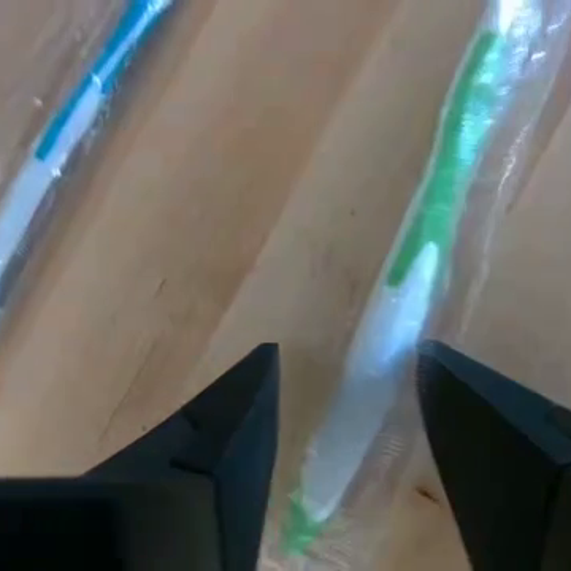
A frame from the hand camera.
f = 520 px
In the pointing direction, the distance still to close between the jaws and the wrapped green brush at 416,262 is 1 cm.
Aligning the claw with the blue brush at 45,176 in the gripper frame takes 8 cm to the left and 3 cm up.
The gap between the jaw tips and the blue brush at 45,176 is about 9 cm.
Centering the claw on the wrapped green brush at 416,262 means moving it 1 cm to the right and 2 cm up.
